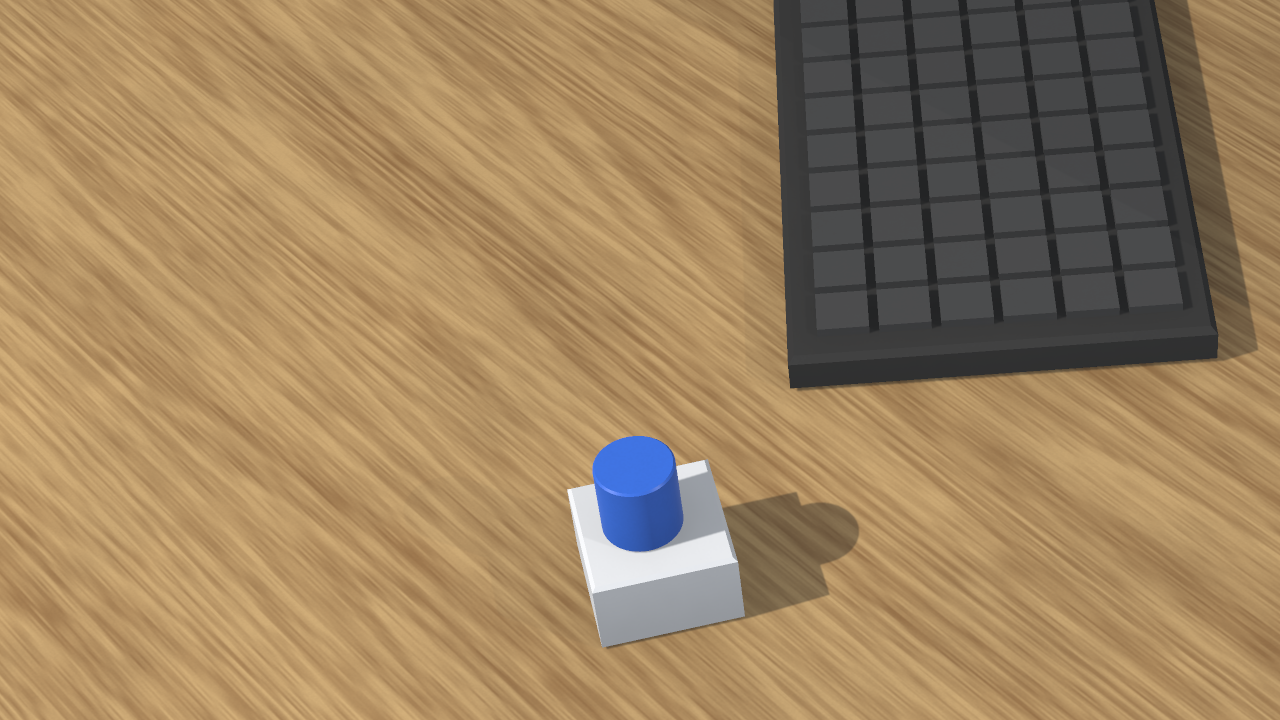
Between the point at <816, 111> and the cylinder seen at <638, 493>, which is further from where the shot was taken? The point at <816, 111>.
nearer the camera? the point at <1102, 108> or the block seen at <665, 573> The block seen at <665, 573>.
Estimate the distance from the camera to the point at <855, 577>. Roughly 850 mm.
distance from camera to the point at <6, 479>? Roughly 917 mm.
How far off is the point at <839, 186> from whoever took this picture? Roughly 947 mm.
